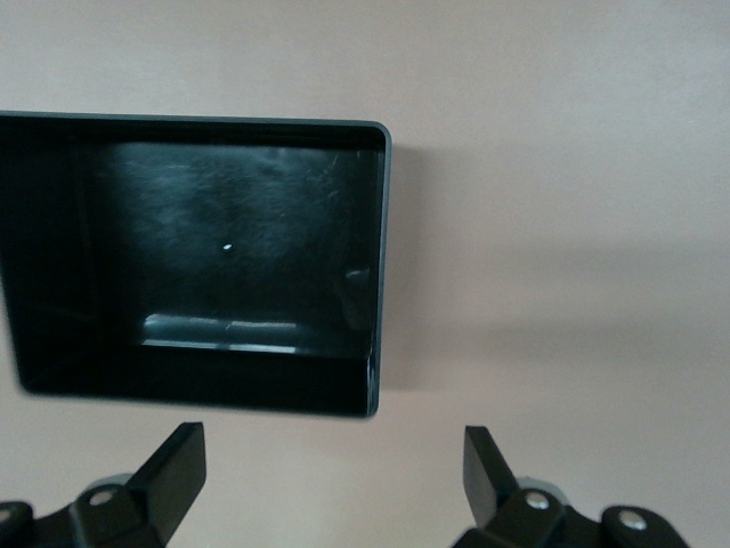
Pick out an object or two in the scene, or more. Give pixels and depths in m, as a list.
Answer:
- box (228, 263): 0.440 m

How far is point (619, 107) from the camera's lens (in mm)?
380

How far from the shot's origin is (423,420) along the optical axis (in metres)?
0.466

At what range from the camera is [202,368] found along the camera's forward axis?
42.5 centimetres

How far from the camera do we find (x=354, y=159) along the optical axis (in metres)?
0.395

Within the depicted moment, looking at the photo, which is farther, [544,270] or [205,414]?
[205,414]

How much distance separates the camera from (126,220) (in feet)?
1.426

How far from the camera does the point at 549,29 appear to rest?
0.370 metres

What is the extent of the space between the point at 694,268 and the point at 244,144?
1.416 feet

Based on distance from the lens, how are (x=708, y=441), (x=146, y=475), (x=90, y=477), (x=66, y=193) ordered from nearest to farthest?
1. (x=146, y=475)
2. (x=66, y=193)
3. (x=708, y=441)
4. (x=90, y=477)

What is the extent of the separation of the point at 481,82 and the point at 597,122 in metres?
0.107

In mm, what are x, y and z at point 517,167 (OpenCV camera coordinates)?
(135, -98, 398)

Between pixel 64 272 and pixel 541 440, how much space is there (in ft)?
1.653

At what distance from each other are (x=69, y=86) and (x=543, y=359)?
528 mm

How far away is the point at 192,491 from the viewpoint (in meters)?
0.142

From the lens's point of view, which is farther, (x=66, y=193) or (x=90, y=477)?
(x=90, y=477)

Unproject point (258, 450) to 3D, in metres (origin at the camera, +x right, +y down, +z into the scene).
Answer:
(-0.123, 0.195, 0.492)

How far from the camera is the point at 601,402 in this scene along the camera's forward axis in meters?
0.447
